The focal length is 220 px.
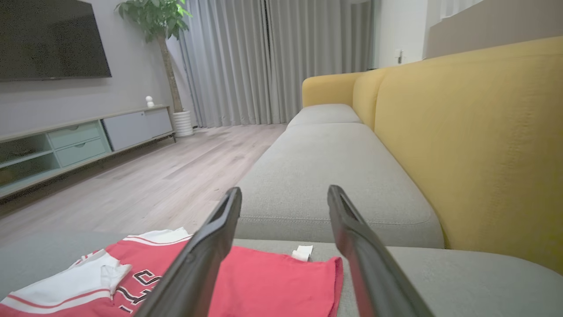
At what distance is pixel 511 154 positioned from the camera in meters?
0.343

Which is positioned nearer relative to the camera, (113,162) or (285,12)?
(113,162)

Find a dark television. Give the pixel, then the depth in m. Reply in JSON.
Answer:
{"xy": [53, 40], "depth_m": 1.791}

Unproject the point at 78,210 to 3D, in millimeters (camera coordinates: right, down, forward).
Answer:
(-1320, 226, 1361)

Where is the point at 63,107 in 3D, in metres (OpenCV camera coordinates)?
(-2.042, -0.637, 1.932)

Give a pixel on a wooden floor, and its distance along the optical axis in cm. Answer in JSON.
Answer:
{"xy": [175, 175], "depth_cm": 177.9}

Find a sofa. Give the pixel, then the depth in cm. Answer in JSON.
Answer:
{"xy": [461, 132], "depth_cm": 45.0}

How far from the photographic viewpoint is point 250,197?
0.588 metres

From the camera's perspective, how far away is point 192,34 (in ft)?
11.214

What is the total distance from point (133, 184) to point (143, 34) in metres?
2.319

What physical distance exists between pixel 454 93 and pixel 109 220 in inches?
64.40

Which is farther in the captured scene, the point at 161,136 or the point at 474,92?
the point at 161,136

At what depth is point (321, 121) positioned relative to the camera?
1556mm

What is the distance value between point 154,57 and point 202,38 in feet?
2.853

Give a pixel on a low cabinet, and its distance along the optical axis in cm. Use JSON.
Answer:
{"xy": [88, 136], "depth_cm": 185.2}

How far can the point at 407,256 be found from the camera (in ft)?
1.107

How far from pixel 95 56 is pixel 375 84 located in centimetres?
272.6

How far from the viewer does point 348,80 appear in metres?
2.410

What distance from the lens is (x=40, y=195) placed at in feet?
5.457

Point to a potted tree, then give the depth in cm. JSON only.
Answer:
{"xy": [154, 20], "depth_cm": 263.6}

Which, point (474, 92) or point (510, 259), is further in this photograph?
point (474, 92)

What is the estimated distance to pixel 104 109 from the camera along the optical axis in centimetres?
231.1
